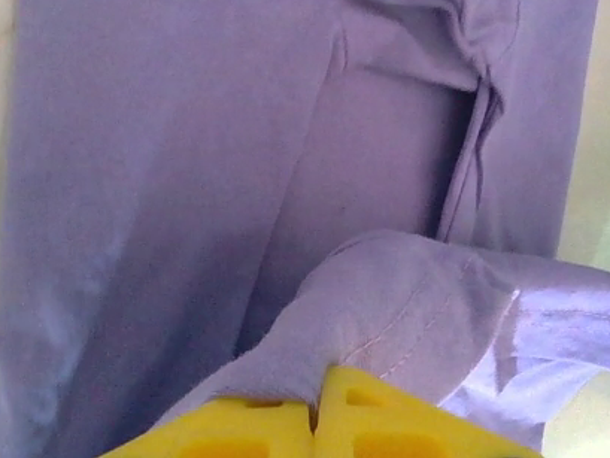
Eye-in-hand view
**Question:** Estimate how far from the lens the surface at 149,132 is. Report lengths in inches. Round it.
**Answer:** 7

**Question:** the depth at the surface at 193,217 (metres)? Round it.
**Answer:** 0.19

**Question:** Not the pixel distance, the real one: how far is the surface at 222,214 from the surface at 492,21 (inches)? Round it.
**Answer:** 5

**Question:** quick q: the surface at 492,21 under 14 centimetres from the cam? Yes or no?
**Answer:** No

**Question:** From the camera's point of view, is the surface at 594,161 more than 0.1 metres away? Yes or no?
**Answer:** Yes

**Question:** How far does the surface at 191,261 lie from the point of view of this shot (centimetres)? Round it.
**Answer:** 19

